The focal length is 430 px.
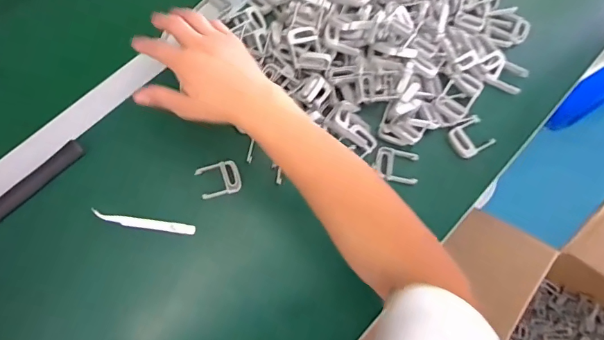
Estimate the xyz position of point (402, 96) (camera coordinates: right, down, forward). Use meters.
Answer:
(0.119, -0.092, 0.545)

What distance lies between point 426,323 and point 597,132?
1.68 metres

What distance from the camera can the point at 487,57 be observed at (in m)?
0.60

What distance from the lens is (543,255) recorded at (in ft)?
3.21

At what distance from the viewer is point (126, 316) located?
0.61 meters

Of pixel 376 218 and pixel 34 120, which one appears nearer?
pixel 376 218

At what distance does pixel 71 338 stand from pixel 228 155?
0.35 meters

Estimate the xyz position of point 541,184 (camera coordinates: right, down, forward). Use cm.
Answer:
(87.7, 4.5, 178.3)

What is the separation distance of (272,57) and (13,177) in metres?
0.35

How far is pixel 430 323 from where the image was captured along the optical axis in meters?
0.32

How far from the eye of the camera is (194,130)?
56.1 centimetres

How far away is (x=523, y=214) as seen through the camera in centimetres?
180.5

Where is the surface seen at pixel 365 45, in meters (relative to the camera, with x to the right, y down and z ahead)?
(0.082, -0.169, 0.586)

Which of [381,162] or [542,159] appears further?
[542,159]

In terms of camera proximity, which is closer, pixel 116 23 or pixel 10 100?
pixel 10 100

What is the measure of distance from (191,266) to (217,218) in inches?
3.21

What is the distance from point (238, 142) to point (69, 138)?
215 mm

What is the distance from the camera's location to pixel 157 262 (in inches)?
24.59

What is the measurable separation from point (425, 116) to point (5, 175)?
52.4 cm

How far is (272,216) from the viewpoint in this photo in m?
0.60

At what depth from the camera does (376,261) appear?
16.49 inches

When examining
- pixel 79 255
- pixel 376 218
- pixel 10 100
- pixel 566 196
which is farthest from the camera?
pixel 566 196

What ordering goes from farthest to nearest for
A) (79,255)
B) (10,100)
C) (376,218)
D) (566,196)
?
(566,196) → (79,255) → (10,100) → (376,218)
